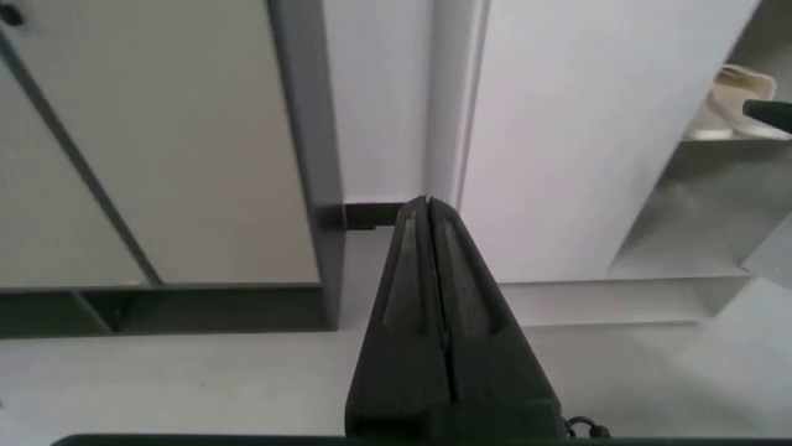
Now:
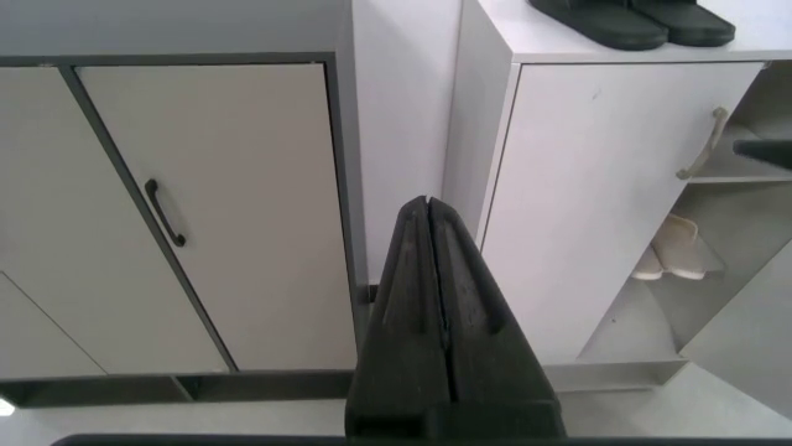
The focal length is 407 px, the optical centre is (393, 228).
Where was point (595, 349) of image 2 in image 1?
[631, 262]
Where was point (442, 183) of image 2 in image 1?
[430, 46]
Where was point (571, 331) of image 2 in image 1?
[603, 222]
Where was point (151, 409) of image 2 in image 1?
[62, 346]
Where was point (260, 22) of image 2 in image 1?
out of view
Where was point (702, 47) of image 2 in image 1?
out of view
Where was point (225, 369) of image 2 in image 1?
[145, 282]
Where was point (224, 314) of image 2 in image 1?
[124, 183]
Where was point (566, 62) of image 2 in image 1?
out of view
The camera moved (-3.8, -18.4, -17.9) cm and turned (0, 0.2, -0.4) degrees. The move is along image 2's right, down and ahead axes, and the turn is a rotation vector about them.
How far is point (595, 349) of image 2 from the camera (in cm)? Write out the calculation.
Match in image 1: (631, 262)
Lens distortion: small
Without the rotation = (631, 262) rotated by (0, -0.2, 0.4) degrees = (629, 264)
Disparity in y = 264 − 349 = -85 px
Pixels from centre = 264 − 228 = 36 px
Depth = (focal length × move down − pixels from centre × move ahead) / disparity = (407 × (-18.4) − 36 × (-17.9)) / (-85) = (-7488.8 − (-644.4)) / (-85) = -6844.4 / (-85) = 80.5 cm
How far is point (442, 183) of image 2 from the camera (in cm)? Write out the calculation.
Match in image 1: (430, 46)
Lens distortion: small
Without the rotation = (430, 46) rotated by (0, -0.2, 0.4) degrees = (430, 46)
Disparity in y = 46 − 183 = -137 px
Pixels from centre = 46 − 228 = -182 px
Depth = (focal length × move down − pixels from centre × move ahead) / disparity = (407 × (-18.4) − (-182) × (-17.9)) / (-137) = (-7488.8 − 3257.8) / (-137) = -10746.6 / (-137) = 78.4 cm
